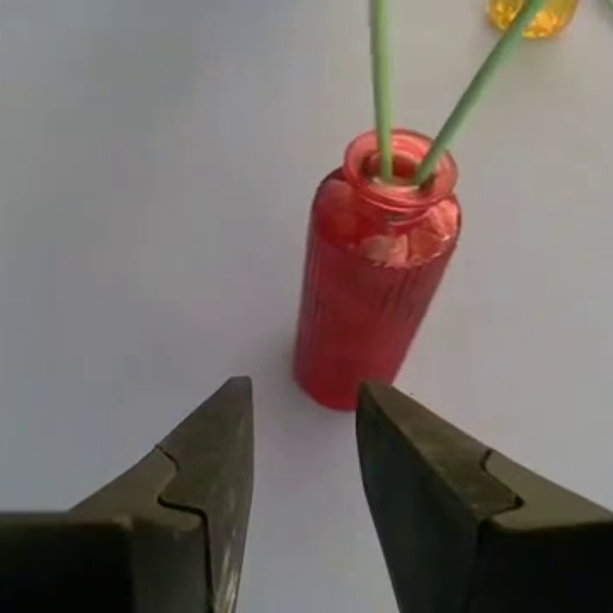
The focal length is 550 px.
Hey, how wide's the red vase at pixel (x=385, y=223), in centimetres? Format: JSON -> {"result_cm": 4.5}
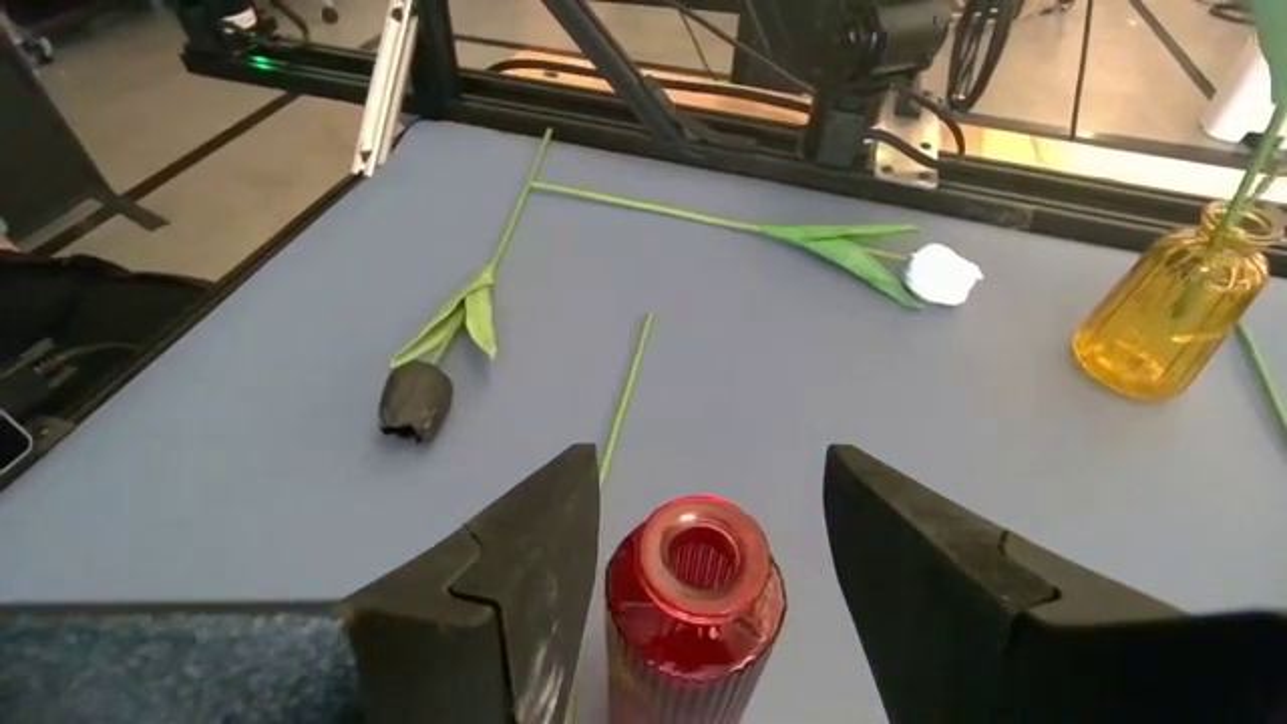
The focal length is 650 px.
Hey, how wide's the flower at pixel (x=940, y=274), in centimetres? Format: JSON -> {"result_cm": 4.3}
